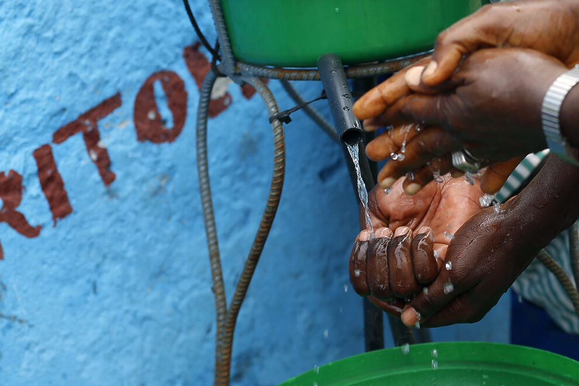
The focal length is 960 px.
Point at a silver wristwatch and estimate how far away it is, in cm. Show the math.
Pixel: (555, 113)
Edges: (566, 161), (568, 71)
Span in the image = √((568 - 566)² + (161 - 71)²) = 90 px
True span ≈ 6.7 cm
Depth = focal length · true span / span in the image = 960 · 6.7 / 90 = 71.5 cm
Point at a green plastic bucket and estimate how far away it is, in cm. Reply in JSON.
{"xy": [453, 367], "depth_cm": 97.4}
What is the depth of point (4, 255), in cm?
105.5
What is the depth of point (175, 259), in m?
1.195
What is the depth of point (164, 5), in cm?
115.0
